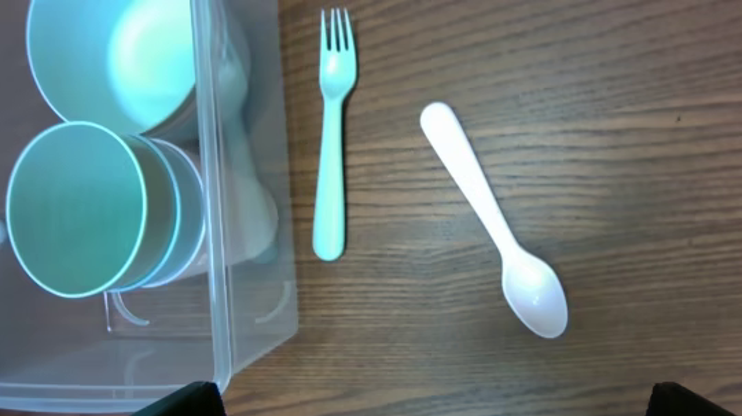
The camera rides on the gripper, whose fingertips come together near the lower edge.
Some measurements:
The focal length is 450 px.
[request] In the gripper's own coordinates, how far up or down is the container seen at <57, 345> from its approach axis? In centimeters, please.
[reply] In the gripper frame, the vertical correction needed to align with the container seen at <57, 345> is 14.7 centimeters down.
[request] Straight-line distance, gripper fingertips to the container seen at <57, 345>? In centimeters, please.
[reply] I'd put it at 39.3 centimeters.
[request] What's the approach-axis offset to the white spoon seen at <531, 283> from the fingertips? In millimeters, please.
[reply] 161 millimeters.
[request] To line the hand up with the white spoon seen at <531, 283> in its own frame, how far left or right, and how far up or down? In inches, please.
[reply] The gripper should go 2.4 inches to the right and 2.4 inches down.
